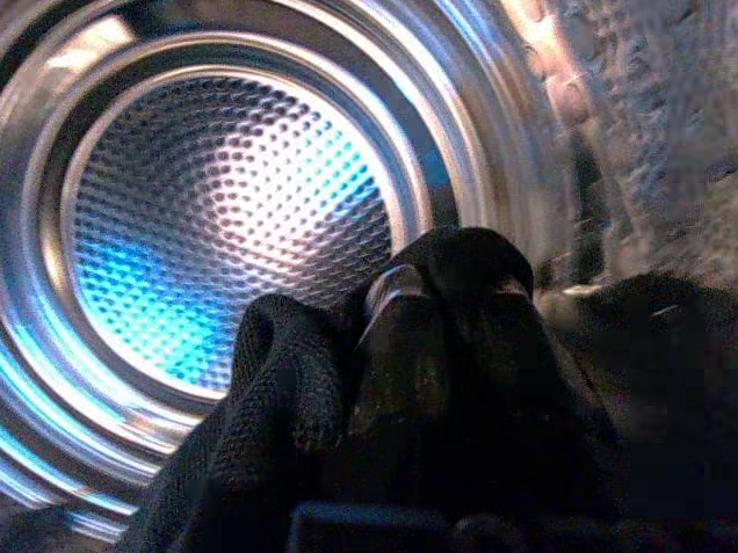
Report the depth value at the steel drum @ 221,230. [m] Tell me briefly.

Seen from the camera, the steel drum @ 221,230 lies at a depth of 0.453 m.

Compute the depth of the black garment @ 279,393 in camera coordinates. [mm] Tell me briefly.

In this image, the depth of the black garment @ 279,393 is roughly 66 mm.

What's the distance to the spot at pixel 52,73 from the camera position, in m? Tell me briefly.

The spot at pixel 52,73 is at a depth of 0.380 m.

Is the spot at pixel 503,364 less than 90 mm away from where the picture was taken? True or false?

True

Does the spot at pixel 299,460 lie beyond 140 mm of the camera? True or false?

False

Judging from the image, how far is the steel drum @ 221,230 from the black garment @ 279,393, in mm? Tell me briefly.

Straight-line distance, the steel drum @ 221,230 to the black garment @ 279,393: 412 mm.

